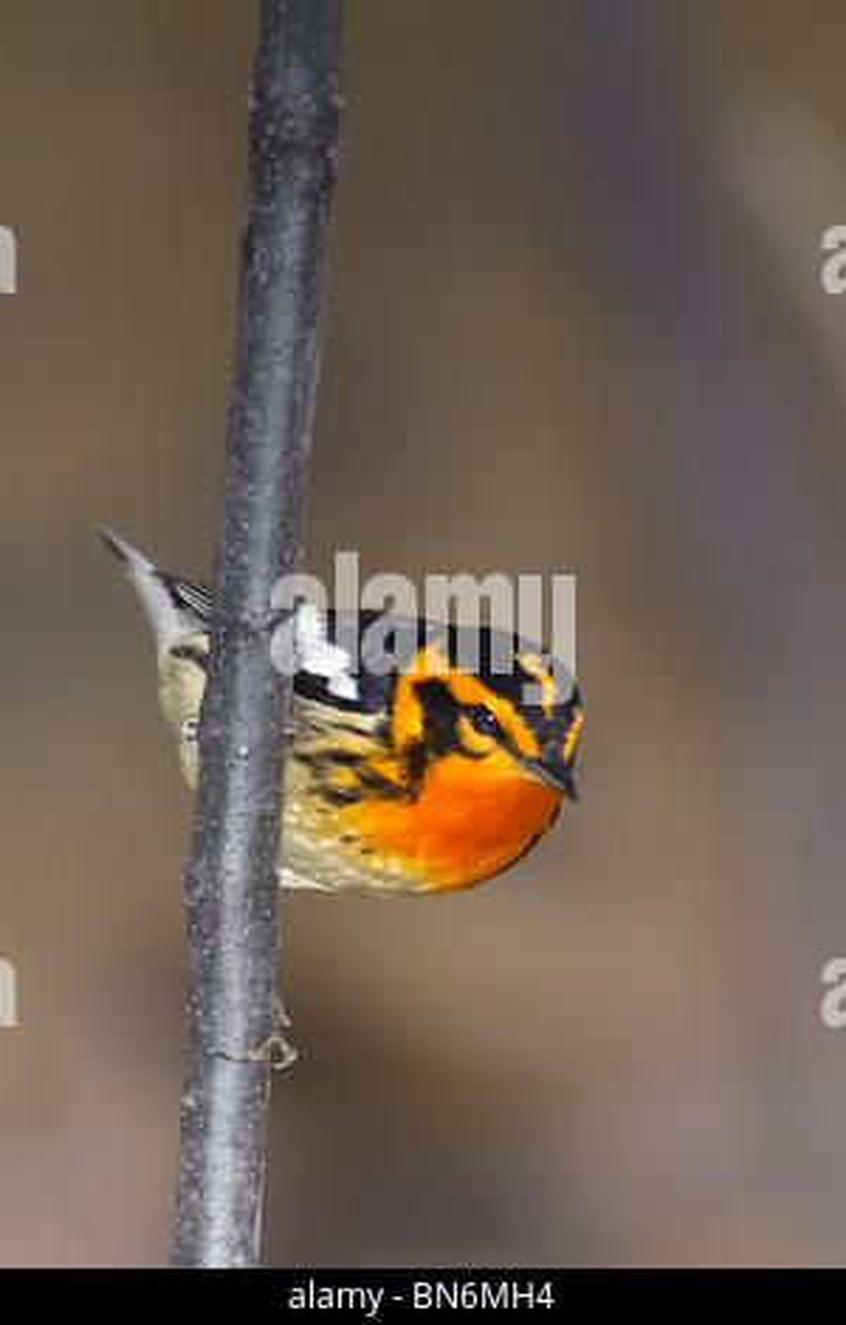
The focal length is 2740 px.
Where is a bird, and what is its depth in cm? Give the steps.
Pixel: (387, 737)
Edges: (105, 539), (556, 810)
Size in pixels = √((556 − 105)² + (810 − 539)²) = 526 px
True size ≈ 10.0 cm
Distance from the camera = focal length × true size / size in pixels = 2740 × 10.0 / 526 = 52.1 cm
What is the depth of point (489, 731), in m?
0.50
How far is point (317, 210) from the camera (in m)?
0.39
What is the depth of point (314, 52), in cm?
38.0
